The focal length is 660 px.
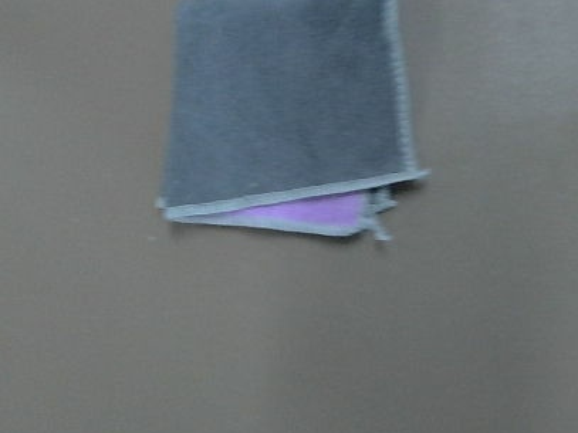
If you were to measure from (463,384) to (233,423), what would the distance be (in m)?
0.115

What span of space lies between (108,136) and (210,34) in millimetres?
82

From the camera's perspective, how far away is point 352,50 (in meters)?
0.336

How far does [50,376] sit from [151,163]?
0.128 meters

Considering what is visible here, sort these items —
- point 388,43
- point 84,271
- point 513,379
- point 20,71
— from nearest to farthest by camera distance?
1. point 513,379
2. point 388,43
3. point 84,271
4. point 20,71

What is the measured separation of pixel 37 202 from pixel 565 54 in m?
0.295

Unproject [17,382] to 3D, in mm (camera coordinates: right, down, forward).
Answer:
(-150, 91, 373)

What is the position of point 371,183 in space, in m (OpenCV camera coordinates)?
(0.041, -0.016, 0.323)

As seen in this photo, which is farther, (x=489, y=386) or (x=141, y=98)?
(x=141, y=98)

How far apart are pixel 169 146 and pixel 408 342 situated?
0.532 feet

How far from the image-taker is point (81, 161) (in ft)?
1.233

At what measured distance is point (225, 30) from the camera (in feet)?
1.176

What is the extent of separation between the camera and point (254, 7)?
0.355 m

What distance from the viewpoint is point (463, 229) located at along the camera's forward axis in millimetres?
315

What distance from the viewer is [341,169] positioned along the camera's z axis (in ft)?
1.077

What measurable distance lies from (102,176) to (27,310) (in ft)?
0.281

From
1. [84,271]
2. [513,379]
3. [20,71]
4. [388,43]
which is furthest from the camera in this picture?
[20,71]

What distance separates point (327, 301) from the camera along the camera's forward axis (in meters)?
0.329

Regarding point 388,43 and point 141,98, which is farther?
point 141,98

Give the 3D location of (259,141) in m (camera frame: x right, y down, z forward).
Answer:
(-0.016, -0.040, 0.343)

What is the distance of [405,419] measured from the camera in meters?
0.314

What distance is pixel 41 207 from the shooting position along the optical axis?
38.0 cm

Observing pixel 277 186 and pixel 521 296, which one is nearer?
pixel 521 296
